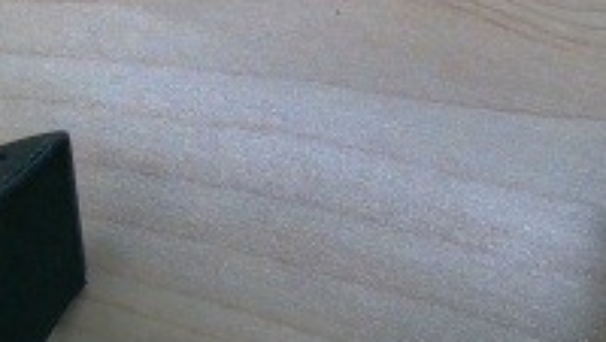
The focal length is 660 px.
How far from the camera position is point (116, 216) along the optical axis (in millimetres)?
130

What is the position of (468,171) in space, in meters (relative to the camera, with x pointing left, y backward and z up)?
(-0.033, -0.131, 0.000)

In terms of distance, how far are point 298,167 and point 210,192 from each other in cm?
1.8

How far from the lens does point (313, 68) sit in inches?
5.47

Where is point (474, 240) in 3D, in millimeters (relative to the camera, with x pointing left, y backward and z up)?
(-33, -127, -13)

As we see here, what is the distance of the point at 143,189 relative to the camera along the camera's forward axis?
13.2 cm

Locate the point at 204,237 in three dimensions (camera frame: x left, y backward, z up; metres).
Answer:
(0.019, -0.128, -0.013)

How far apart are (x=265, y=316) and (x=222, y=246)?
0.61 inches

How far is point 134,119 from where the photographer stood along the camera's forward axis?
5.38 inches

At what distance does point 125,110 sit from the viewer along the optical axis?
137 millimetres

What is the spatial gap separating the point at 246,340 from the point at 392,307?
27mm

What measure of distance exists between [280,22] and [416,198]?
0.159ft

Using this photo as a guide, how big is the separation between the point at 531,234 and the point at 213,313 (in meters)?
0.062

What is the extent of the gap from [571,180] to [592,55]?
0.095ft

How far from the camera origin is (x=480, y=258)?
12.6 cm

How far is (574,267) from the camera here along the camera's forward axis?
0.408ft

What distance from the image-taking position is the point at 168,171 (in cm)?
13.3

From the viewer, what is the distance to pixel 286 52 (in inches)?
5.52
